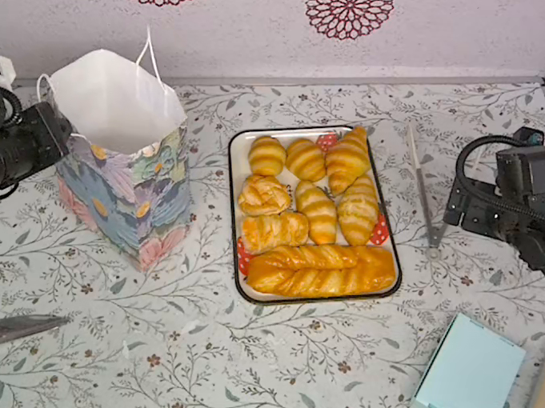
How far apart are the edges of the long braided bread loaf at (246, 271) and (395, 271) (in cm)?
23.4
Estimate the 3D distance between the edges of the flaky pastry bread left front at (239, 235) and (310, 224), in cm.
11.6
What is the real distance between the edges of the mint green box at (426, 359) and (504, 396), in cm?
11.0
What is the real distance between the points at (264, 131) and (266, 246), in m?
0.268
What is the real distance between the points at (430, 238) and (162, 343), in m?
0.465
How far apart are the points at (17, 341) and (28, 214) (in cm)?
23.4
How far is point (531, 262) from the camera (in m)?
0.601
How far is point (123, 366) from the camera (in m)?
0.877
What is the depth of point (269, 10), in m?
1.156
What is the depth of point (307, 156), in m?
1.069
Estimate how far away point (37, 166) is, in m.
0.663
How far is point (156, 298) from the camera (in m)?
0.943
